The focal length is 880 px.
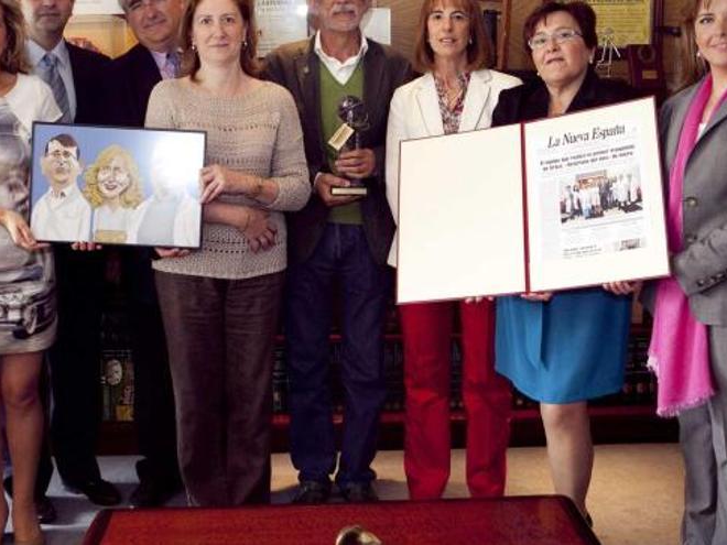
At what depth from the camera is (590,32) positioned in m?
2.34

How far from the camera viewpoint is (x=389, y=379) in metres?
3.40

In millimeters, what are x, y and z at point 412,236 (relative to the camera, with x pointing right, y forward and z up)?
(133, 2409, 99)

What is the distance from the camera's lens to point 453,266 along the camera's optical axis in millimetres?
2337

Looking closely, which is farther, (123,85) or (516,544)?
(123,85)

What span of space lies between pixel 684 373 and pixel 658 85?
5.09 ft

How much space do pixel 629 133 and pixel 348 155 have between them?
2.75ft

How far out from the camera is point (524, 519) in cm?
175

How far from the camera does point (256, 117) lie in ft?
8.05

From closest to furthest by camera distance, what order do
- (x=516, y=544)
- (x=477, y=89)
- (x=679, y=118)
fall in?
(x=516, y=544) → (x=679, y=118) → (x=477, y=89)

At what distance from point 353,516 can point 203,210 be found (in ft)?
3.27

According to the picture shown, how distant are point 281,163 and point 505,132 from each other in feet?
2.09

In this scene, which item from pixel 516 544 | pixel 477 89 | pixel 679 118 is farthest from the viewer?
pixel 477 89

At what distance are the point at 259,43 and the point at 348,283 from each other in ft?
3.87

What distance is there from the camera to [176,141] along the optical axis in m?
2.35

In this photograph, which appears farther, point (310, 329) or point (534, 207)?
point (310, 329)

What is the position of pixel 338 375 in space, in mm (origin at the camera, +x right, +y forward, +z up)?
(-96, 3416, -400)

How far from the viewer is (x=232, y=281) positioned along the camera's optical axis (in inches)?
98.1

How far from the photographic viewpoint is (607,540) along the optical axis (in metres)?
2.67

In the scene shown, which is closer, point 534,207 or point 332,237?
point 534,207

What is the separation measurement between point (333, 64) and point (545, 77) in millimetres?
701

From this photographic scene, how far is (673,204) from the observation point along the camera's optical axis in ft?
7.04

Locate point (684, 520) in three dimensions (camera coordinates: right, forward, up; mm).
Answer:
(854, 2356, -659)
